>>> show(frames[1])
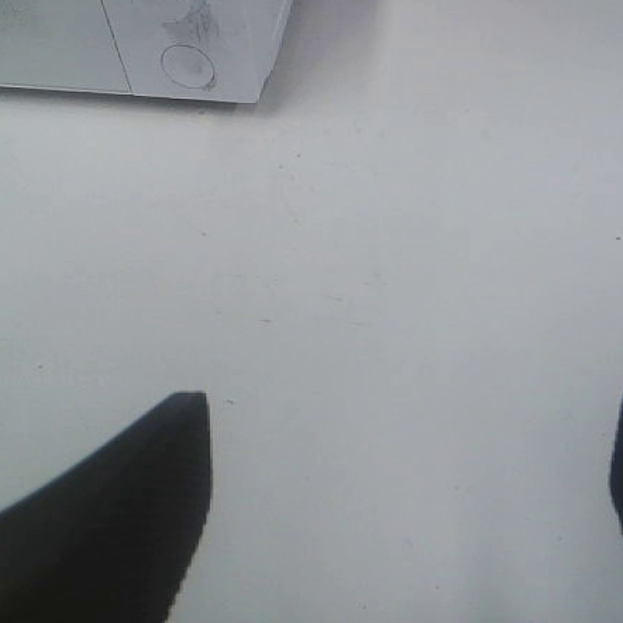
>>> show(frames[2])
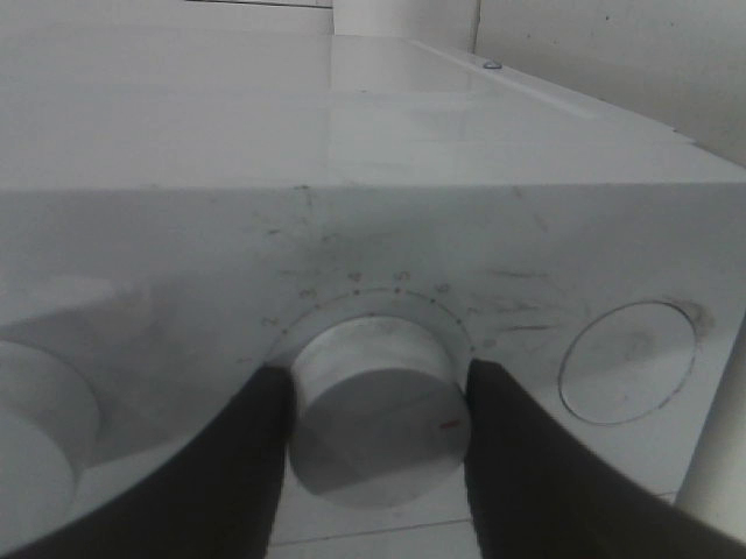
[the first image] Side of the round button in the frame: left.
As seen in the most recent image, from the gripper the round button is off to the right.
